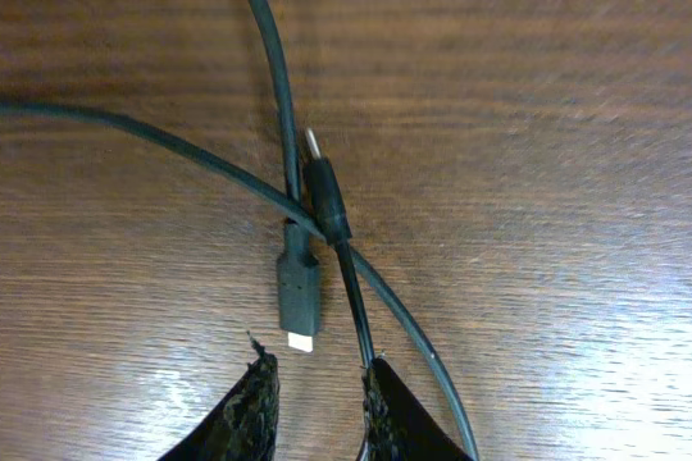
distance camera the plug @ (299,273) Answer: Approx. 5 in.
